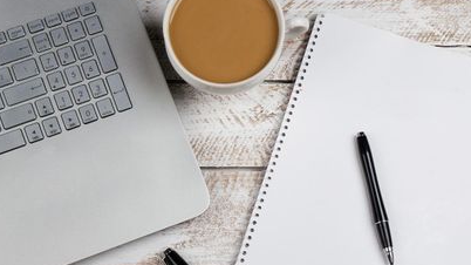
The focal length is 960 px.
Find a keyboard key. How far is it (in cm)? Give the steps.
Location: (25, 92)
Edge pixels: (5, 99), (45, 86)
Apparent span = √((45 − 5)² + (99 − 86)²) = 42 px
True span ≈ 3.6 cm
Depth = focal length × true span / apparent span = 960 × 3.6 / 42 = 82.3 cm
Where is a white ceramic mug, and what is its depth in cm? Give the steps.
Location: (258, 77)
Edge pixels: (168, 53), (307, 19)
Apparent span = √((307 − 168)² + (53 − 19)²) = 143 px
True span ≈ 12.2 cm
Depth = focal length × true span / apparent span = 960 × 12.2 / 143 = 81.9 cm
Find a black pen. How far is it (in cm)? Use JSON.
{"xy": [375, 197], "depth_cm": 87.0}
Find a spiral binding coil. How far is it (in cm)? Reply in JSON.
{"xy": [270, 169], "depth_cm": 88.4}
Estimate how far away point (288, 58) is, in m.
0.905
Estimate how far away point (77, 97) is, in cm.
83.6
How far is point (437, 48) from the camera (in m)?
0.904
